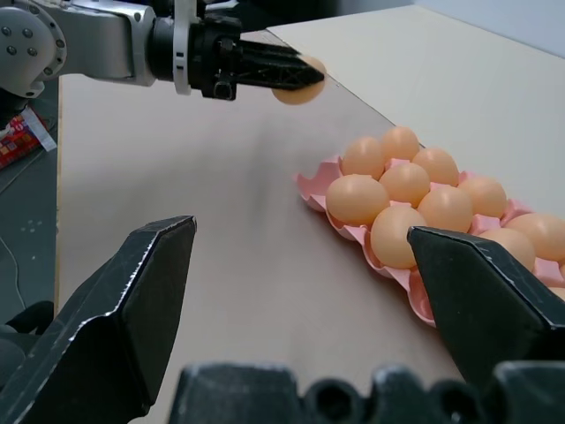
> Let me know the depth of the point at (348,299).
Looks like 0.254 meters.
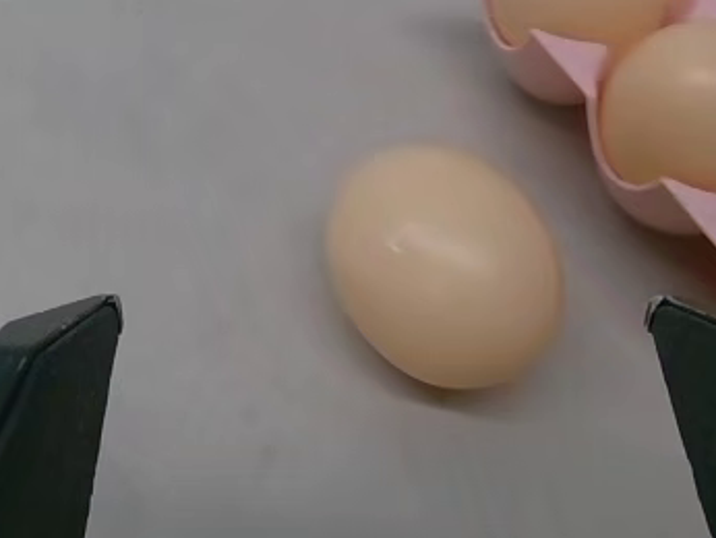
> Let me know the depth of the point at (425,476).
Looks like 0.148 meters.
